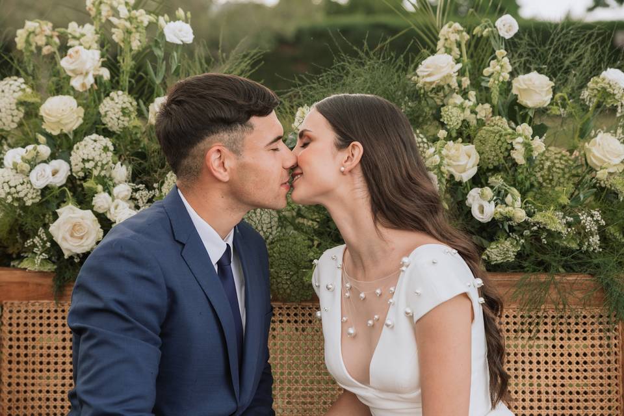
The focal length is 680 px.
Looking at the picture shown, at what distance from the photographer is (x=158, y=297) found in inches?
84.4

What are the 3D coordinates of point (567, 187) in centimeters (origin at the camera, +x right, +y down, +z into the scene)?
(103, -8, 273)

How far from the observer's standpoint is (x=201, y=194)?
245 centimetres

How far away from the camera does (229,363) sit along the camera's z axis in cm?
230

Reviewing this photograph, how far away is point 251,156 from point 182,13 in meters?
0.97

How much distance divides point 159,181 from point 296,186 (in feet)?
2.71

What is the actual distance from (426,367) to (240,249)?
827 millimetres

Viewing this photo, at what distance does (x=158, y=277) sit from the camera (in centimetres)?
215

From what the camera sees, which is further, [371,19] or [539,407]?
[371,19]

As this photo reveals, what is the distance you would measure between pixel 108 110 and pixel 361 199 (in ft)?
4.13

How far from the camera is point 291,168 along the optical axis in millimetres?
2496

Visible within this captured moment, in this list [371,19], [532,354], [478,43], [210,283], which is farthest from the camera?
[371,19]

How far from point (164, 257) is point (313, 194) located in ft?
1.82

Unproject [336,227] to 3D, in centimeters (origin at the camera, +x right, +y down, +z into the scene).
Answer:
(10, 8, 286)

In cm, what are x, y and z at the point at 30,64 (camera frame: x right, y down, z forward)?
(-136, -69, 327)

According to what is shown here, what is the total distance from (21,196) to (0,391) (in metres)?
0.82

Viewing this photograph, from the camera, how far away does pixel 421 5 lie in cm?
333

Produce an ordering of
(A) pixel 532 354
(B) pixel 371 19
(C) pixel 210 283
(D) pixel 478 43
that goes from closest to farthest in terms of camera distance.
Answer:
1. (C) pixel 210 283
2. (A) pixel 532 354
3. (D) pixel 478 43
4. (B) pixel 371 19

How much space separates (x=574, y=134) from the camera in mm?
3000

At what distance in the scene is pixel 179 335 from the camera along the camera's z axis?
221 cm

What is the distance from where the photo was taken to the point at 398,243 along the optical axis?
7.86 ft

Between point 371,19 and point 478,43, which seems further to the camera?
point 371,19

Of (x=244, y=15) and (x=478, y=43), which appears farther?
(x=244, y=15)
